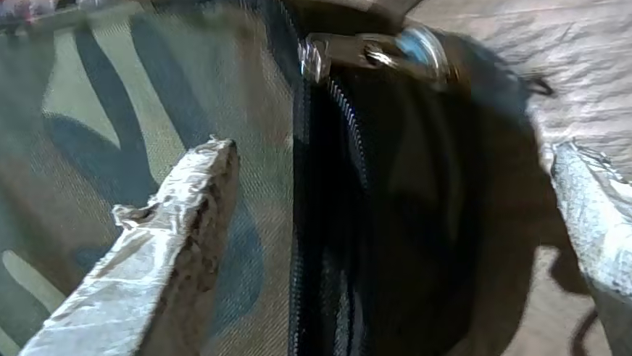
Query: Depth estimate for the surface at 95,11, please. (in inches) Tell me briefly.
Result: The camera sees the surface at 95,11 at a depth of 7 in.
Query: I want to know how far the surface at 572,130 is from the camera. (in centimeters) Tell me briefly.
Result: The distance between the lens and the surface at 572,130 is 25 cm.
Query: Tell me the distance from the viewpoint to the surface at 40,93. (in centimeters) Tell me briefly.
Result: The camera sees the surface at 40,93 at a depth of 22 cm.
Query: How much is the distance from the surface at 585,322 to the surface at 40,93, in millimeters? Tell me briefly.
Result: The surface at 40,93 lies at a distance from the surface at 585,322 of about 297 mm.
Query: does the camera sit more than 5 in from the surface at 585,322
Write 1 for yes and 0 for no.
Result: 1
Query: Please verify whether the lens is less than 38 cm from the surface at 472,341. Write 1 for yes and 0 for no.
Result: 1
